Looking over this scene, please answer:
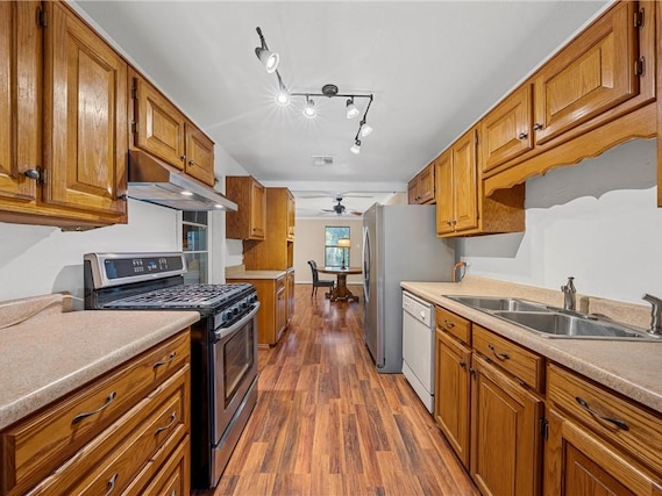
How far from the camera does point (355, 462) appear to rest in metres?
1.73

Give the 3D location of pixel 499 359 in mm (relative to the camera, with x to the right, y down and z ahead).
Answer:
(762, 506, 1319)

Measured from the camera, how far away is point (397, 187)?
475 cm

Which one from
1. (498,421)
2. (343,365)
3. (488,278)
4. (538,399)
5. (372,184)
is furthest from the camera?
(372,184)

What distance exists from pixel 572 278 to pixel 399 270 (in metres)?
1.53

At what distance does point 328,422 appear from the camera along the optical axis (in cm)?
212

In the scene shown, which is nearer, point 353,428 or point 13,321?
point 13,321

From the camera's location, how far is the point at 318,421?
2.13 meters

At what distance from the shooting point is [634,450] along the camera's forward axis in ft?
2.43

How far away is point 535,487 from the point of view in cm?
106

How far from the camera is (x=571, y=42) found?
1.32m

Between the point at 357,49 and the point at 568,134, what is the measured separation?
1.11 meters

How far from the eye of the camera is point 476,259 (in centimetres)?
278

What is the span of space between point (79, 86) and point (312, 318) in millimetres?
4568

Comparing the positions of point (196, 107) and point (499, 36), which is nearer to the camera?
point (499, 36)

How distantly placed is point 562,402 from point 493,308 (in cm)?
112

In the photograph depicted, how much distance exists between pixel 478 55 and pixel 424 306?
167cm

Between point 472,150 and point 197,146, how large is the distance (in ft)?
6.75

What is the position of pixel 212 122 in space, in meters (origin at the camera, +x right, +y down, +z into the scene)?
(-1.01, -1.07, 2.48)

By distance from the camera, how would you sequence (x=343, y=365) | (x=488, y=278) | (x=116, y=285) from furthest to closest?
(x=343, y=365) → (x=488, y=278) → (x=116, y=285)

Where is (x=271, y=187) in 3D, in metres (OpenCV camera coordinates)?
(-0.90, -0.91, 4.40)

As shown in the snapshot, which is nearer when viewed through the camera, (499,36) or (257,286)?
(499,36)

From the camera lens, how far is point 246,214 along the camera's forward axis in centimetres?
358
